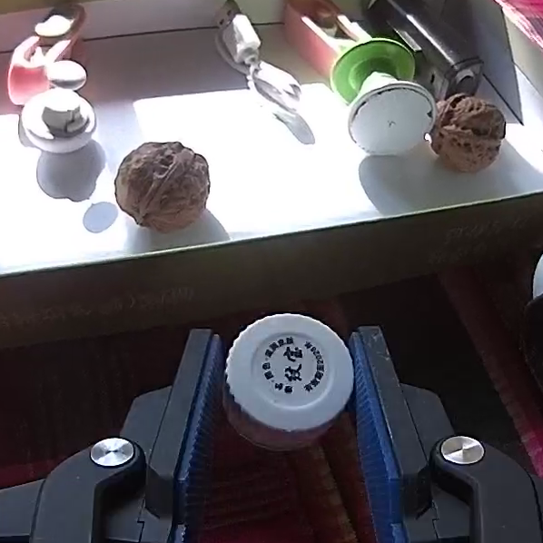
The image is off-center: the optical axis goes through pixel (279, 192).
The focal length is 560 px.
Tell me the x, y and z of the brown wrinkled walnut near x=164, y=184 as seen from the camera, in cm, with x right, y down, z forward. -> (-3.3, -0.5, 15.7)
